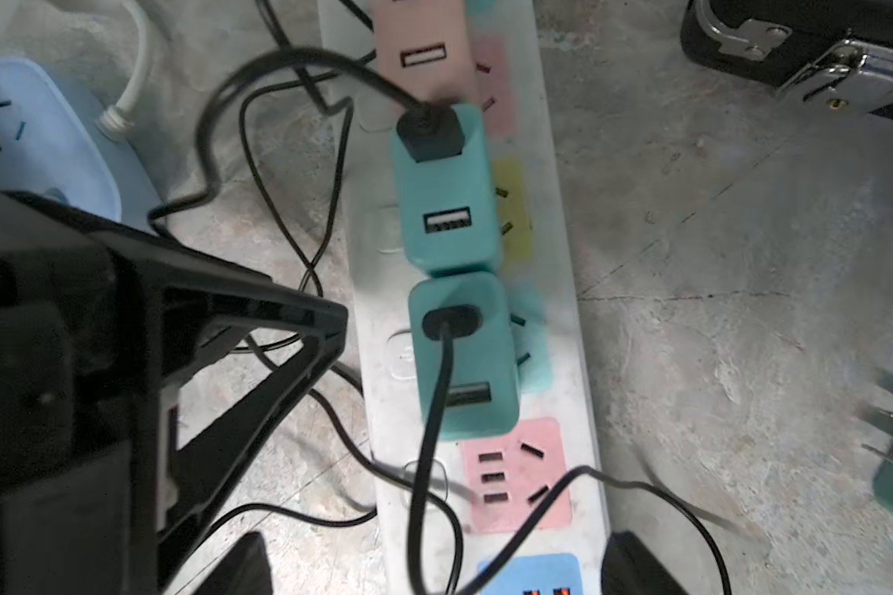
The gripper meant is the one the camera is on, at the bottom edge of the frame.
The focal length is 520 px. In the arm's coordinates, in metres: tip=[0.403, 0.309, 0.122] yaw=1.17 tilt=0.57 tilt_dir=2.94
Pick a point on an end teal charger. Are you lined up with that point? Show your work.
End teal charger: at (483, 340)
Where the gripper would land: (460, 454)
Gap right in the picture ≈ 0.008 m
Gap up in the picture ≈ 0.037 m
Picture right, in the arm's axes = (cos(yaw), sin(yaw)) = (cos(1.17), sin(1.17)) = (0.390, 0.921)
Picture up, in the arm's axes = (-sin(yaw), cos(yaw)) = (-0.921, 0.390)
Move = gap right · picture right + gap up · picture up = 0.008 · (0.390, 0.921) + 0.037 · (-0.921, 0.390) = (-0.031, 0.022) m
New position = tip + move = (0.403, 0.309) + (-0.031, 0.022) = (0.372, 0.331) m
Length of the move = √((-0.031)² + 0.022²) = 0.038 m
Lined up (within 0.02 m)? 0.038 ≥ 0.02, so no
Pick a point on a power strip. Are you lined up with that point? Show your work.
Power strip: at (555, 400)
Where the gripper would land: (460, 454)
Gap right in the picture ≈ 0.031 m
Gap up in the picture ≈ 0.017 m
Picture right, in the arm's axes = (cos(yaw), sin(yaw)) = (cos(1.17), sin(1.17)) = (0.390, 0.921)
Picture up, in the arm's axes = (-sin(yaw), cos(yaw)) = (-0.921, 0.390)
Move = gap right · picture right + gap up · picture up = 0.031 · (0.390, 0.921) + 0.017 · (-0.921, 0.390) = (-0.004, 0.035) m
New position = tip + move = (0.403, 0.309) + (-0.004, 0.035) = (0.399, 0.344) m
Length of the move = √((-0.004)² + 0.035²) = 0.035 m
Lined up (within 0.02 m)? 0.035 ≥ 0.02, so no
